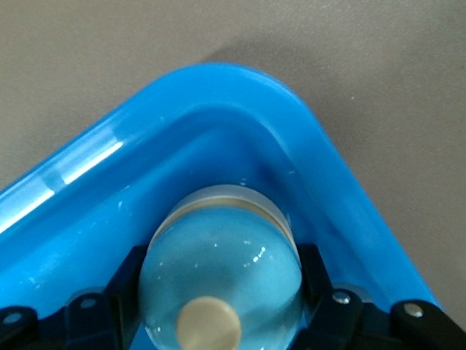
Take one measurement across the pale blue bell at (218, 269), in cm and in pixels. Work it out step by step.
Actual span ~ 5.5 cm
Opposite edges: (141, 269), (301, 269)
Apparent span = 301 - 141 = 160 px
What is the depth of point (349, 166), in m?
0.152
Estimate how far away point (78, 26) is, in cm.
14.7
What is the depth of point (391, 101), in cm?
14.6
